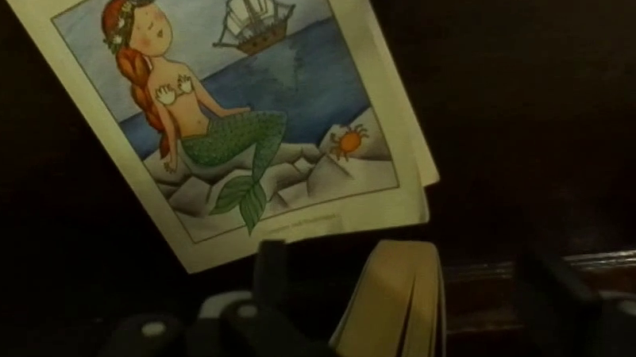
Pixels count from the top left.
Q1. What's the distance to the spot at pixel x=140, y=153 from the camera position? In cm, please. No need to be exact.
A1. About 25cm.

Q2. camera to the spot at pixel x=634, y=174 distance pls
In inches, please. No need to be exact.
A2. The spot at pixel x=634, y=174 sits about 11in away.

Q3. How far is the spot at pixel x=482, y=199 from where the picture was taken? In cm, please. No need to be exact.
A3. 28cm.

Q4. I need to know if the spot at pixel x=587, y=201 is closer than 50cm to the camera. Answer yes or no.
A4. yes

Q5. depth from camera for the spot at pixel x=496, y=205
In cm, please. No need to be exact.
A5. It's roughly 28cm from the lens.

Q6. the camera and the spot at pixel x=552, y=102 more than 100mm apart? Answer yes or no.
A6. yes

